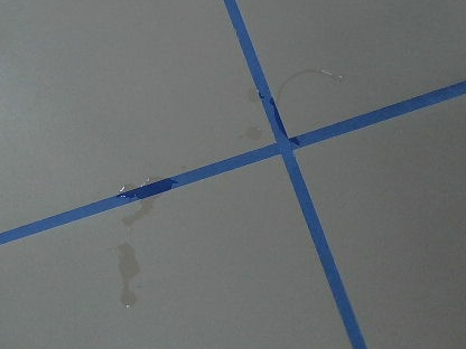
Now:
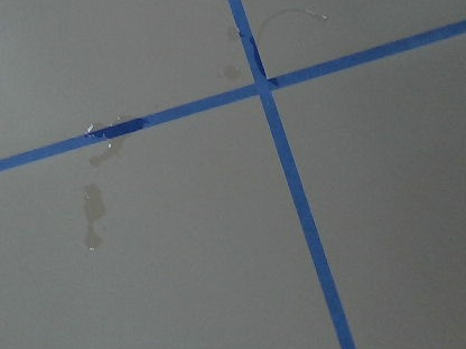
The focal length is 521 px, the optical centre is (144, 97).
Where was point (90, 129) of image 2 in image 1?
[121, 190]
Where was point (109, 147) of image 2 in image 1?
[140, 207]
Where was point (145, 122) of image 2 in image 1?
[173, 182]
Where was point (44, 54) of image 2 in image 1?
[76, 119]
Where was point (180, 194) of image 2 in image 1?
[210, 251]
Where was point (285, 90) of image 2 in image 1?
[305, 149]
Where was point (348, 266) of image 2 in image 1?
[376, 321]
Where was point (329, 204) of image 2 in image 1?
[355, 259]
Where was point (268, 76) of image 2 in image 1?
[289, 136]
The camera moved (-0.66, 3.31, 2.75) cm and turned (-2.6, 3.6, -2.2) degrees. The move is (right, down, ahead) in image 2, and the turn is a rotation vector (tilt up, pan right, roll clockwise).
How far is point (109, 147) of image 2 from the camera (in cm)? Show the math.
In image 1: (140, 207)
Lens distortion: small
With the camera's turn undone = (140, 207) rotated by (2.6, -3.6, 2.2) degrees = (104, 182)
Disparity in y = 182 - 147 = 35 px
Pixels from centre = 182 - 97 = 85 px
Depth = (focal length · move down - pixels from centre · move ahead) / disparity = (521 · 3.31 - 85 · 2.75) / 35 = (1724.51 - 233.75) / 35 = 1490.76 / 35 = 42.6 cm
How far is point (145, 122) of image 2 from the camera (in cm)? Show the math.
In image 1: (173, 182)
Lens distortion: small
With the camera's turn undone = (173, 182) rotated by (2.6, -3.6, 2.2) degrees = (137, 158)
Disparity in y = 158 - 122 = 36 px
Pixels from centre = 158 - 97 = 61 px
Depth = (focal length · move down - pixels from centre · move ahead) / disparity = (521 · 3.31 - 61 · 2.75) / 36 = (1724.51 - 167.75) / 36 = 1556.76 / 36 = 43.2 cm
